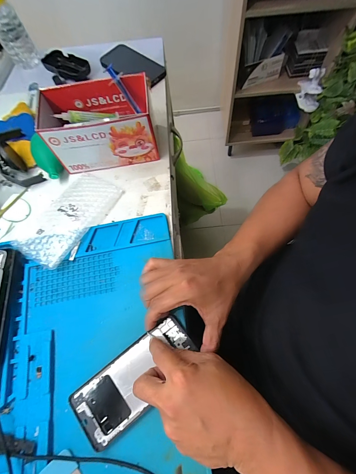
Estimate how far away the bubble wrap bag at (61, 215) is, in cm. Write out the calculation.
Endpoints: (29, 260), (110, 181)
True span ≈ 18.6 cm
Apparent span = √((110 - 29)² + (260 - 181)²) = 113 px
Focal length ≈ 230 px
Depth = focal length · true span / apparent span = 230 · 18.6 / 113 = 37.9 cm
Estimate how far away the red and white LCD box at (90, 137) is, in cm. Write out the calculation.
Endpoints: (36, 132), (150, 114)
True span ≈ 19.5 cm
Apparent span = √((150 - 36)² + (132 - 114)²) = 115 px
Depth = focal length · true span / apparent span = 230 · 19.5 / 115 = 39.0 cm
